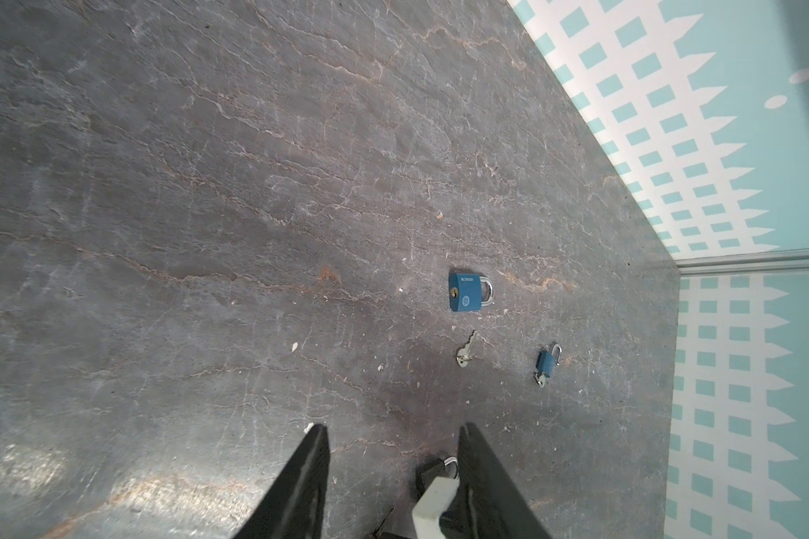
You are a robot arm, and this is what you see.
Query: Suppose the picture is rotated 180 degrees. Which side of the gripper would the small blue padlock at pixel column 546, row 362 then be on, right or left?
Result: left
Query: In an unaltered print of this photo, which half, right or left, should you tell a friend to check for the small blue padlock at pixel column 546, row 362?
Result: right
Query: If the gripper moves right in the camera's view, relative to the large blue padlock at pixel column 464, row 292 is it heading toward it or away from it?
Result: toward it
